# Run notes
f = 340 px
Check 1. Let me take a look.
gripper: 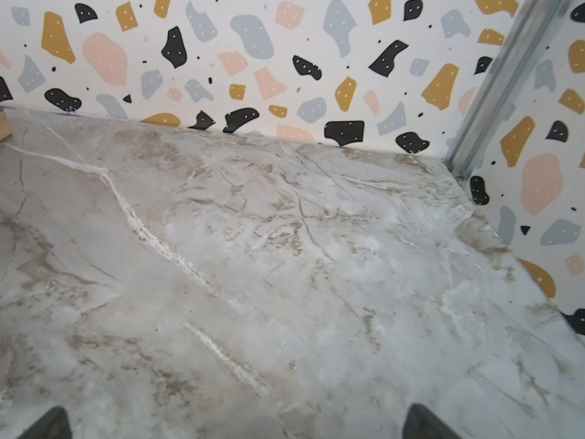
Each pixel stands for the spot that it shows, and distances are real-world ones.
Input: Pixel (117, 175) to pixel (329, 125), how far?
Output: approximately 0.295 m
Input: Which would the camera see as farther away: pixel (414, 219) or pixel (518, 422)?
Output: pixel (414, 219)
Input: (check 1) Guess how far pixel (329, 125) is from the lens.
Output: approximately 0.496 m
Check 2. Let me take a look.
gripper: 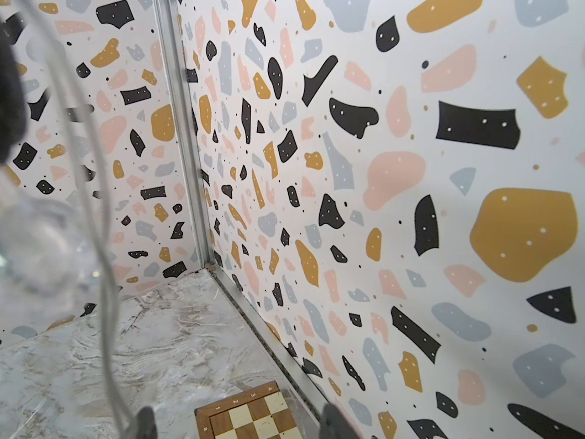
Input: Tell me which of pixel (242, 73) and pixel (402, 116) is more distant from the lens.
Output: pixel (242, 73)
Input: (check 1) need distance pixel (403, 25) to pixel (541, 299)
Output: approximately 0.312 m
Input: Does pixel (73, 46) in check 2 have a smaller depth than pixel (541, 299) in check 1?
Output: no
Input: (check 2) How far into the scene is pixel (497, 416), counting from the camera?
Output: approximately 0.293 m
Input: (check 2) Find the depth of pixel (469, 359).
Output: approximately 0.299 m
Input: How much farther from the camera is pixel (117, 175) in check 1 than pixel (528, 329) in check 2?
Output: 0.072 m
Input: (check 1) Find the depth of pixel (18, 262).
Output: approximately 0.223 m
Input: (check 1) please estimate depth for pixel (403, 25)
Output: approximately 0.437 m
